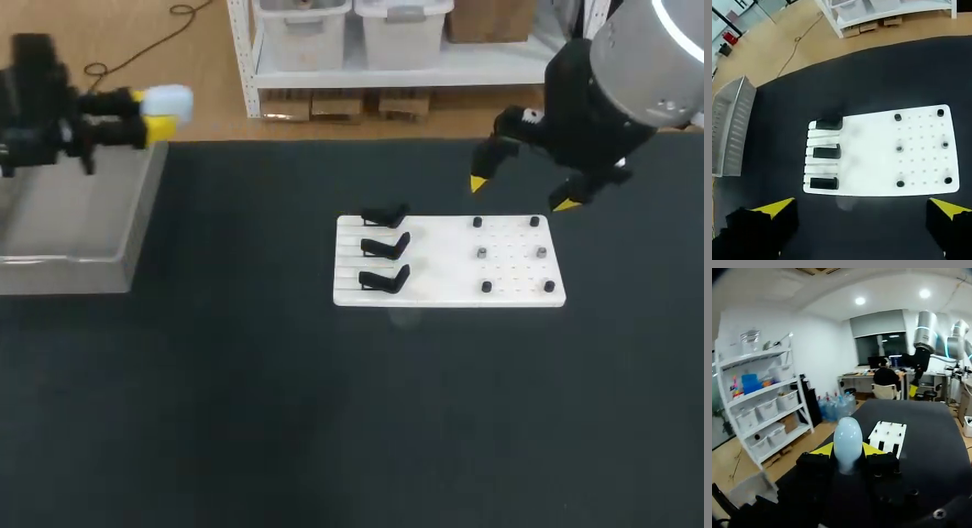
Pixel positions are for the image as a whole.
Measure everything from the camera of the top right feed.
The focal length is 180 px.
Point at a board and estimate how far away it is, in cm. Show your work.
Pixel: (888, 154)
Edges: (874, 112), (882, 196)
Apparent size = √((882 − 874)² + (196 − 112)²) = 84 px
Real size ≈ 15.8 cm
Depth = focal length × real size ÷ apparent size = 180 × 15.8 ÷ 84 = 33.9 cm
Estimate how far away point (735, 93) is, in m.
0.531
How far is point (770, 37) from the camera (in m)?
2.149
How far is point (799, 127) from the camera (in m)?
0.406
